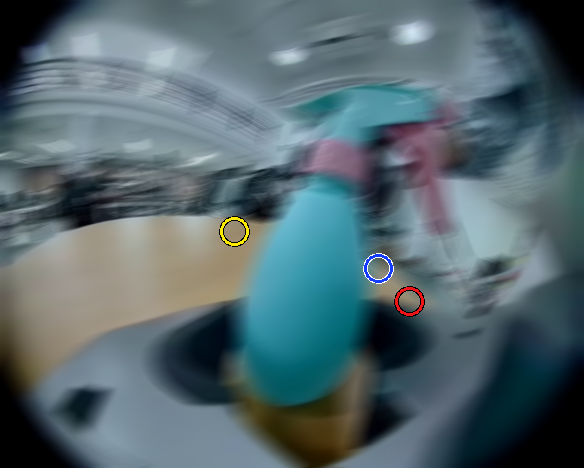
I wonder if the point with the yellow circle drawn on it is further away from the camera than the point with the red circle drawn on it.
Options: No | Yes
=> Yes
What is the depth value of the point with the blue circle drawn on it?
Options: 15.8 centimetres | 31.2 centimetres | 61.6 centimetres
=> 31.2 centimetres
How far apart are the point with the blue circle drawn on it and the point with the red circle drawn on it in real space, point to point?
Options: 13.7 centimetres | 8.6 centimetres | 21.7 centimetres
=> 13.7 centimetres
